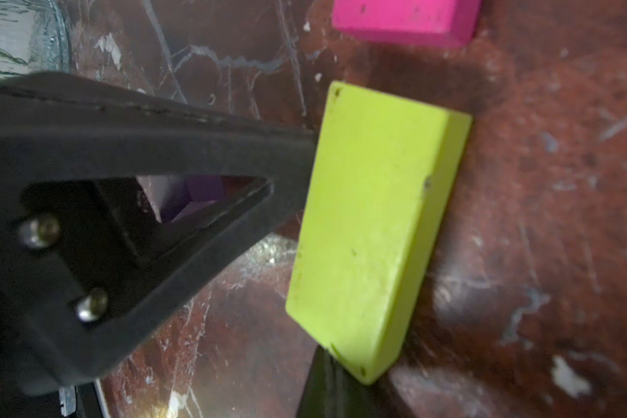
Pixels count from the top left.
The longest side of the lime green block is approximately 58 millimeters.
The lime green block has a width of 31 millimeters.
